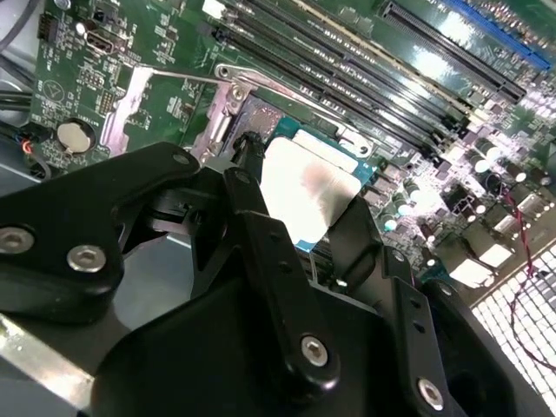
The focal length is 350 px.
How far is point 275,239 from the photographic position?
8.6 centimetres

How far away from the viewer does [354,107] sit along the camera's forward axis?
0.648 feet

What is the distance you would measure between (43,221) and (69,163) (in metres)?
0.193

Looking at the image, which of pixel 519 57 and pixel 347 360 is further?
pixel 519 57

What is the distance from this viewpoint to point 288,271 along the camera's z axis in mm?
78

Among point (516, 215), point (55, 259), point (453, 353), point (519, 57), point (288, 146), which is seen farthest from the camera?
point (516, 215)

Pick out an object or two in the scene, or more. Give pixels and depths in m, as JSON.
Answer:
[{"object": "cpu", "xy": [305, 188], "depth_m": 0.145}]

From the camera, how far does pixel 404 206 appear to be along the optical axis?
22.4 cm

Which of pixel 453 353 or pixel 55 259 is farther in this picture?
pixel 453 353

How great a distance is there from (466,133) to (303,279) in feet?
0.513

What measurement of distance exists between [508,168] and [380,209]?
0.081 metres

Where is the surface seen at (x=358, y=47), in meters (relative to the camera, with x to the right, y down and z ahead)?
(0.043, -0.083, 0.180)

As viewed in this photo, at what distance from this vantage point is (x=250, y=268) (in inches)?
3.05

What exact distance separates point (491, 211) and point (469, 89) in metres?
0.087

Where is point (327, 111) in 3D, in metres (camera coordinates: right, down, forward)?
(0.029, -0.055, 0.200)

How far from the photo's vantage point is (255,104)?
195 mm

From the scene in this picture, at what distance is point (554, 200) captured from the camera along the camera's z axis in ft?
0.681

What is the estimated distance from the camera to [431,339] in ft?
0.267
